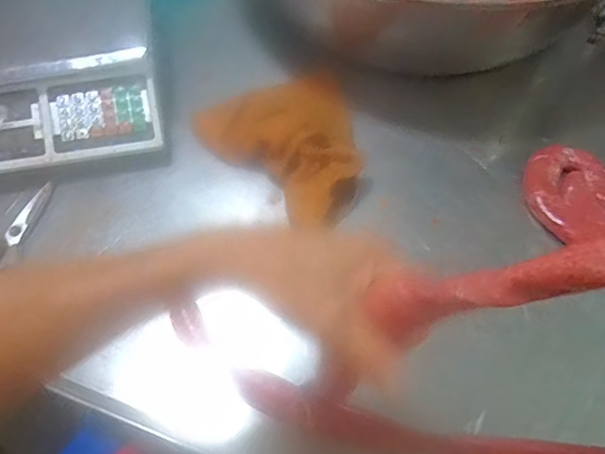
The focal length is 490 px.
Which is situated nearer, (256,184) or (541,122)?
(256,184)

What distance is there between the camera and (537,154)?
625mm

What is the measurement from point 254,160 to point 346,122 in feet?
0.43

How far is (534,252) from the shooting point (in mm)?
562

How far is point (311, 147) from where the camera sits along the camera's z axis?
23.25 inches

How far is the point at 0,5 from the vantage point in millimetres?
691

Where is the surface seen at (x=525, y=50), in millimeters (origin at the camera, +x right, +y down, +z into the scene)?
(302, -239, 670)

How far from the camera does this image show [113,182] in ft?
2.03

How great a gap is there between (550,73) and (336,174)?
17.54 inches

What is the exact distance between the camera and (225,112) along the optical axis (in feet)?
2.07

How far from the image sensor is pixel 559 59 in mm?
766

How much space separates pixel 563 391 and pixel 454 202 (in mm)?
237

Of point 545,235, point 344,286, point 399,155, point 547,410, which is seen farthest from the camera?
point 399,155

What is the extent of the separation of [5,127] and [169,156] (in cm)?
20.0

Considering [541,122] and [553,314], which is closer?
[553,314]

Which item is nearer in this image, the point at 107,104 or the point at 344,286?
the point at 344,286

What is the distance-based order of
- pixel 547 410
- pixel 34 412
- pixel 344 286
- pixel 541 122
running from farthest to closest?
1. pixel 34 412
2. pixel 541 122
3. pixel 547 410
4. pixel 344 286

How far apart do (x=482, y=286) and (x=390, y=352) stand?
8.0 centimetres

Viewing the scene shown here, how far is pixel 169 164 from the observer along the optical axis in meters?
0.63

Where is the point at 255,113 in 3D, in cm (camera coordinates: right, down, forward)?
(-6.0, -14.5, 62.1)

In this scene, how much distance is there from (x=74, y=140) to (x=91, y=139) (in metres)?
0.02

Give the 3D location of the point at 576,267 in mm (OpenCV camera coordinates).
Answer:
(107, 16, 194)

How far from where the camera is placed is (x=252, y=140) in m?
0.61
